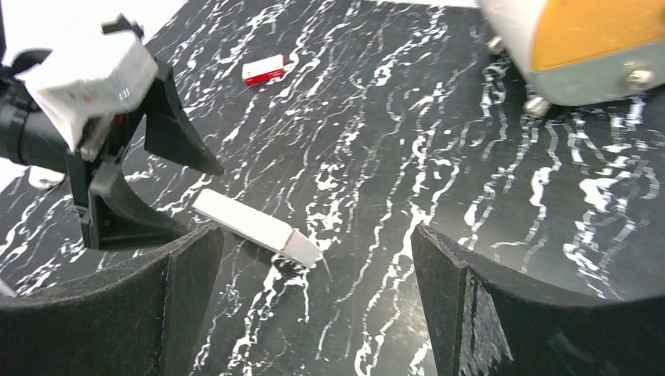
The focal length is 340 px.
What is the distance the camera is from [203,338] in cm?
38.1

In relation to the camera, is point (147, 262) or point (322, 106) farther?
point (322, 106)

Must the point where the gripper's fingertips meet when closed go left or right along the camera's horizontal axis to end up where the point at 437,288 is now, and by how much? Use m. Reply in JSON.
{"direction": "right", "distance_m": 0.043}

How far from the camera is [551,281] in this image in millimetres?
326

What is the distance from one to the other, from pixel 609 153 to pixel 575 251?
0.419 ft

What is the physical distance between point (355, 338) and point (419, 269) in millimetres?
238

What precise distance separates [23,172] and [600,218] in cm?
88.8

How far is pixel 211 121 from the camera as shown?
56.3cm

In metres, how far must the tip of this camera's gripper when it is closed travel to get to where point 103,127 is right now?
0.171

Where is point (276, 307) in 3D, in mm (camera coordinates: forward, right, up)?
(380, -64, -130)

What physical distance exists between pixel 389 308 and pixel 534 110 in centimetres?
29.2

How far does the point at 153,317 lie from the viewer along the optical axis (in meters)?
0.090

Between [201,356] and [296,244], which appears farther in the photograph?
[201,356]

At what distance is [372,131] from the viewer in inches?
18.52

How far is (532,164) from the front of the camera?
15.37 inches

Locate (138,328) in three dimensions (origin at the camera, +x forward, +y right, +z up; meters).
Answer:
(0.084, -0.048, -0.034)

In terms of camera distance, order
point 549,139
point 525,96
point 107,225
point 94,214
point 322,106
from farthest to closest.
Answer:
point 322,106
point 525,96
point 549,139
point 107,225
point 94,214

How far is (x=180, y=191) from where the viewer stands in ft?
1.649

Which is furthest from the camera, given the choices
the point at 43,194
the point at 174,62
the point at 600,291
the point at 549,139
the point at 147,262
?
the point at 174,62

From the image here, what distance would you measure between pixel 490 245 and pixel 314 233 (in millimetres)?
198

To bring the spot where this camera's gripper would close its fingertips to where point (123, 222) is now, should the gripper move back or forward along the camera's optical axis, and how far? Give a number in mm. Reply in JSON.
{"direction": "forward", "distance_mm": 104}

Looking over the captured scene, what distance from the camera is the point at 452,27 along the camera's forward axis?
53.8 cm

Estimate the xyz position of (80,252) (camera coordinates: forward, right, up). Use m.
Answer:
(0.490, -0.369, -0.089)

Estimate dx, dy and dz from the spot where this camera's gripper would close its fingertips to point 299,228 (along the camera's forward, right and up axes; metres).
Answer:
(0.273, -0.033, -0.028)

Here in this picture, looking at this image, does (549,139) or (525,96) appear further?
(525,96)

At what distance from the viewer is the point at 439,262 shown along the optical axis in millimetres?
113

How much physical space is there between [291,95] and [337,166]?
0.168 m
